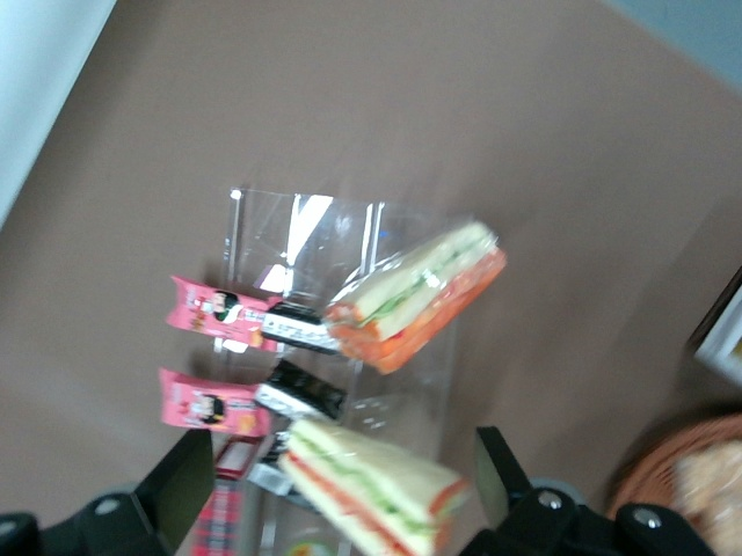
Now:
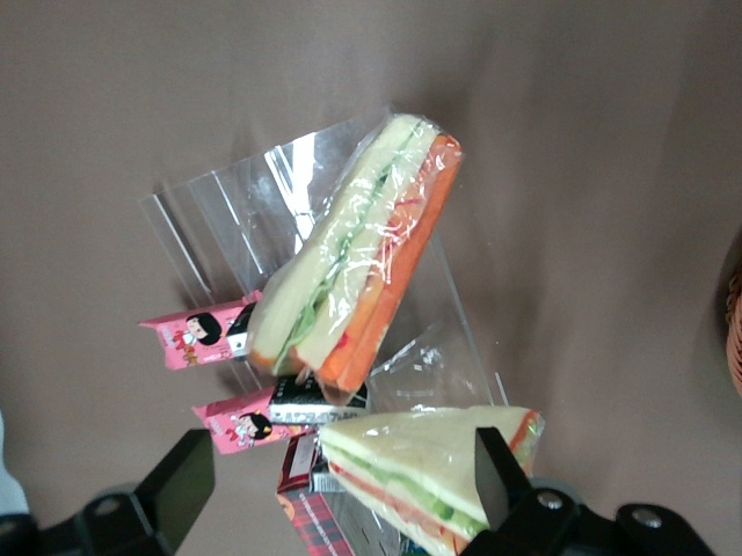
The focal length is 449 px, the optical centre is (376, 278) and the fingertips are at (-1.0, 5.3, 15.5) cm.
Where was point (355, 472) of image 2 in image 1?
[313, 463]
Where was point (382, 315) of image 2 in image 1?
[426, 333]
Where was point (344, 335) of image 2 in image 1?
[401, 332]
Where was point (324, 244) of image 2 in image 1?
[412, 271]
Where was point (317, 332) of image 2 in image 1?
[391, 319]
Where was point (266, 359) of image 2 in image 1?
[359, 315]
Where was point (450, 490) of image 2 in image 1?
[402, 492]
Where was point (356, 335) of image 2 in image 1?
[407, 336]
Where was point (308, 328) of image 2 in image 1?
[389, 312]
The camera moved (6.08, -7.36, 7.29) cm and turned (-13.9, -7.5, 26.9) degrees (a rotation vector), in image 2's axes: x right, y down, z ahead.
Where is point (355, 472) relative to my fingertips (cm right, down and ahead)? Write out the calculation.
Match in image 1: (313, 463)
Lens distortion: small
Without the rotation = (313, 463) rotated by (13.9, 7.5, -26.9) degrees = (433, 343)
Disparity in y = 343 - 472 = -129 px
Pixels from centre = 343 - 278 = 65 px
Depth = (focal length · move down - pixels from centre · move ahead) / disparity = (449 · (-7.36) - 65 · 7.29) / (-129) = (-3304.64 - 473.85) / (-129) = -3778.49 / (-129) = 29.3 cm
Right of the camera = (x - centre x) · depth / focal length = (355 - 376) · 29.3 / 449 = -1.4 cm
Down from the camera = (y - centre y) · depth / focal length = (472 - 278) · 29.3 / 449 = 12.7 cm
From the fingertips = (right, down, depth) - fingertips = (-1.4, 12.7, 29.3) - (-1.0, 5.3, 15.5) = (-0.4, 7.4, 13.8) cm
If I closed now, would that point be between the fingertips? no
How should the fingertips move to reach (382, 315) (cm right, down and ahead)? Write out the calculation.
Match in image 1: (426, 333)
Lens distortion: small
Without the rotation = (426, 333) rotated by (13.9, 7.5, -26.9) degrees = (480, 184)
Disparity in y = 184 - 315 = -131 px
Pixels from centre = 184 - 278 = -94 px
Depth = (focal length · move down - pixels from centre · move ahead) / disparity = (449 · (-7.36) - (-94) · 7.29) / (-131) = (-3304.64 - (-685.26)) / (-131) = -2619.38 / (-131) = 20.0 cm
Right of the camera = (x - centre x) · depth / focal length = (382 - 376) · 20.0 / 449 = 0.3 cm
Down from the camera = (y - centre y) · depth / focal length = (315 - 278) · 20.0 / 449 = 1.6 cm
From the fingertips = (right, down, depth) - fingertips = (0.3, 1.6, 20.0) - (-1.0, 5.3, 15.5) = (1.3, -3.7, 4.5) cm
If I closed now, would that point be between the fingertips? no
